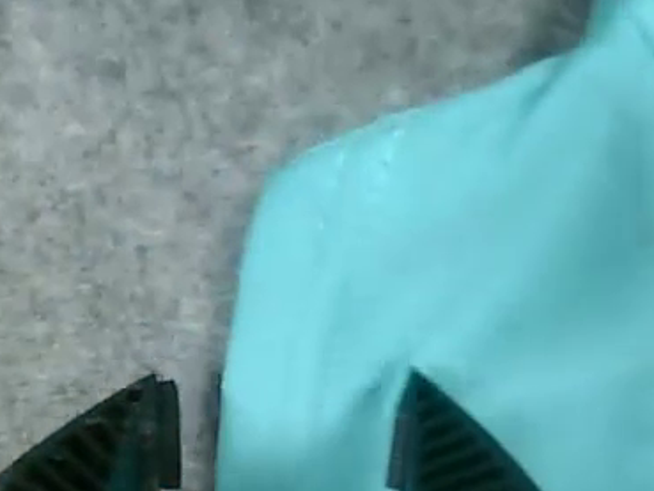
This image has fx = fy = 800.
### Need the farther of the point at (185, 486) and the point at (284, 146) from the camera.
Comparing the point at (185, 486) with the point at (284, 146), the object at greater depth is the point at (185, 486).

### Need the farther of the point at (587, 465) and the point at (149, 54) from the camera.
Comparing the point at (587, 465) with the point at (149, 54), the object at greater depth is the point at (587, 465).

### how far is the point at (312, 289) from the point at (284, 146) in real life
The segment joining the point at (284, 146) and the point at (312, 289) has a length of 2.3 cm.

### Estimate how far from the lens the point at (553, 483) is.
The distance from the camera to the point at (553, 483) is 13.7 cm.

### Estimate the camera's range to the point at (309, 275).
The camera sees the point at (309, 275) at a depth of 12.5 cm.

